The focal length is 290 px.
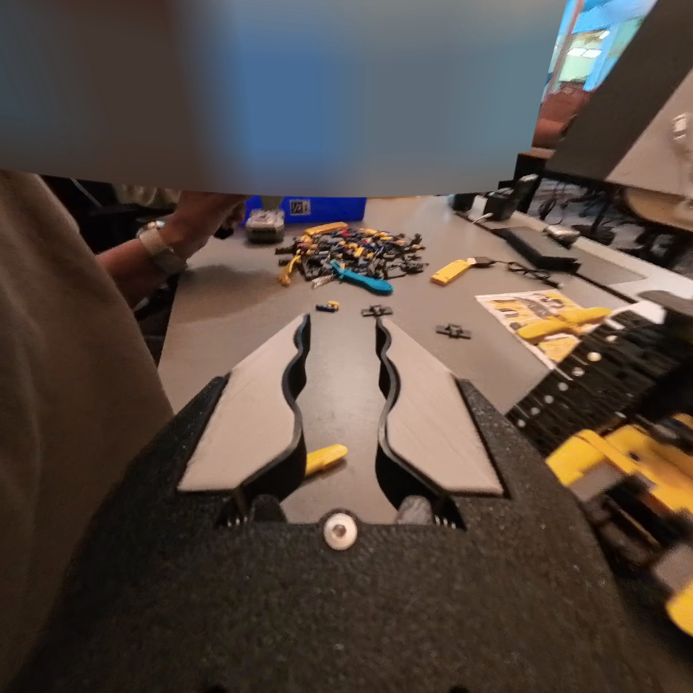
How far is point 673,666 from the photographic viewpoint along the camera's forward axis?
0.136 meters

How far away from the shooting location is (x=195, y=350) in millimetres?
292

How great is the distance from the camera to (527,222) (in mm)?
666

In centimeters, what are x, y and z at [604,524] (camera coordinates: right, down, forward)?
(10.3, 7.1, 11.6)

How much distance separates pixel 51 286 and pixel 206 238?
9.58 inches

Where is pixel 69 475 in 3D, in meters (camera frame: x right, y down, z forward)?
(-0.144, 0.067, 0.151)

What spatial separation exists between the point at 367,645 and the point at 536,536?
3.7cm

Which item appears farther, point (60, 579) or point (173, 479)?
point (60, 579)

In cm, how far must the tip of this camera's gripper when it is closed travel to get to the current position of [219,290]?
29.2

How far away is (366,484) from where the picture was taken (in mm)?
196

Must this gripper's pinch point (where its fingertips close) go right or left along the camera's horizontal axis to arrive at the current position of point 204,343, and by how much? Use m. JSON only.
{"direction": "left", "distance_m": 0.147}

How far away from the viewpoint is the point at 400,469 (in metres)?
0.070

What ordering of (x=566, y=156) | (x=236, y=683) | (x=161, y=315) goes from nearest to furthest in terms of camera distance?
(x=236, y=683)
(x=566, y=156)
(x=161, y=315)

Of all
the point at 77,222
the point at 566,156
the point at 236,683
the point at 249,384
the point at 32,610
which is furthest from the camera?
the point at 77,222

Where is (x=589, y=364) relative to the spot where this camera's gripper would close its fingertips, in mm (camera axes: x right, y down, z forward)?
(141, 25, 15)

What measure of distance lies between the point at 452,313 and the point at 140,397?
0.327 metres

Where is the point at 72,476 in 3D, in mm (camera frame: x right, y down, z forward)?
(-144, 68, 152)

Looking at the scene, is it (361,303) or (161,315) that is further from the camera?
(161,315)

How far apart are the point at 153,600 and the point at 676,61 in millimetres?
530

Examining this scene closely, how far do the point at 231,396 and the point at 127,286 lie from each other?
37.8 cm

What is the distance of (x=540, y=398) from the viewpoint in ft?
0.618

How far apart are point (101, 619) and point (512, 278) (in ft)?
1.682

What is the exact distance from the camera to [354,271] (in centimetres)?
42.7

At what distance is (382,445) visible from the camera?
0.239 feet

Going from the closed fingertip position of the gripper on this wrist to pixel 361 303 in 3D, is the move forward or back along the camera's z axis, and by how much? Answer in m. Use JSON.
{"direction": "forward", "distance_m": 0.222}

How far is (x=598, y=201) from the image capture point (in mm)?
3449

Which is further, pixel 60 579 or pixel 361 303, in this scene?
pixel 361 303
